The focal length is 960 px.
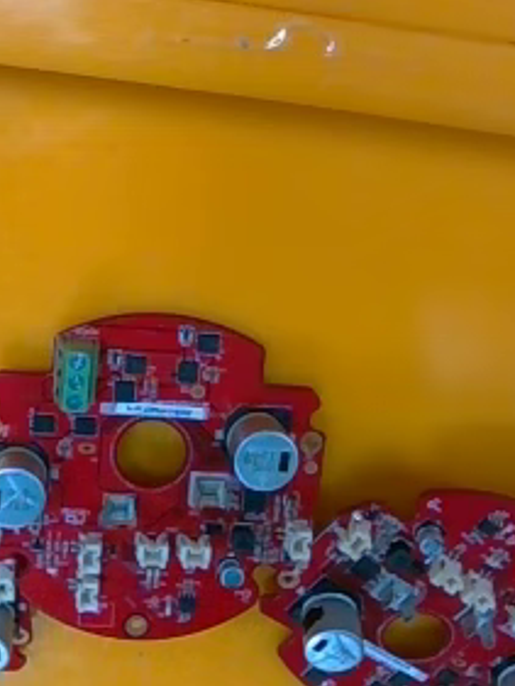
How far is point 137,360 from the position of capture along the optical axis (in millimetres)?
245

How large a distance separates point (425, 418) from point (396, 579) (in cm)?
4.6

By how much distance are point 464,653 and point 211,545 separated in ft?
0.282

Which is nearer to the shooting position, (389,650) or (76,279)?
(76,279)

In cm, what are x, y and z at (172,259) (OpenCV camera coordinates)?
(-2.2, -2.1, 24.1)

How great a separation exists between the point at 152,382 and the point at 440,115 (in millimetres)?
110

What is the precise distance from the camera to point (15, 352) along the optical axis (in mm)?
246

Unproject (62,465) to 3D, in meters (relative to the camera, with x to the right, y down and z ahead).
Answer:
(-0.051, 0.032, 0.250)

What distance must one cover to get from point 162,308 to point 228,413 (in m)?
0.033

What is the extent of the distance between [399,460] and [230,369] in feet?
0.184

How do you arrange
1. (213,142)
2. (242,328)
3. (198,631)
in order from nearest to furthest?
1. (213,142)
2. (242,328)
3. (198,631)

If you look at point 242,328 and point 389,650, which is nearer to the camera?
point 242,328

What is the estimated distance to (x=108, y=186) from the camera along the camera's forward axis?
0.759ft

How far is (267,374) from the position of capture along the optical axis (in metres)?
0.257

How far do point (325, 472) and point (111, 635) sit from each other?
7.5cm

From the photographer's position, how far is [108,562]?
0.257 meters

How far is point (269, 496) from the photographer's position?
0.259 metres

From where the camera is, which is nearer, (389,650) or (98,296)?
(98,296)

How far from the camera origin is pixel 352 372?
0.259 metres

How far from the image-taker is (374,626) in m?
0.282

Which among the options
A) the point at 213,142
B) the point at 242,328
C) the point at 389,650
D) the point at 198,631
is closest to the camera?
the point at 213,142

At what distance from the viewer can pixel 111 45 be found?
0.158m

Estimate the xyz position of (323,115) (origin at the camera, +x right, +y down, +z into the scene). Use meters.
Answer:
(0.015, -0.054, 0.231)
